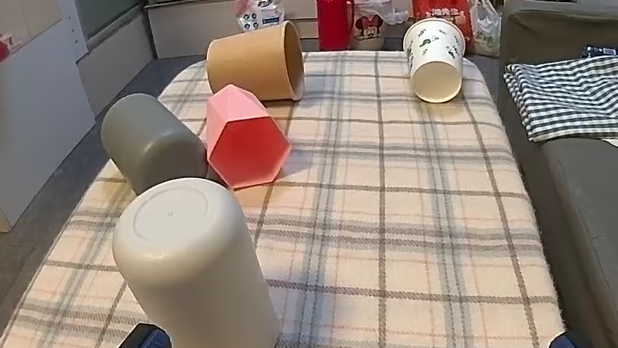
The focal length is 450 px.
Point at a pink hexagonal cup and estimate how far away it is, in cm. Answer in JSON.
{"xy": [250, 149], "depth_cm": 35.4}
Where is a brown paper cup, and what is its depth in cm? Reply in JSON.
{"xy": [261, 60], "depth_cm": 42.8}
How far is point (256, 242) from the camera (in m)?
0.324
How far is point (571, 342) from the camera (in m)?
0.092
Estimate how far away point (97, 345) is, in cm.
25.1
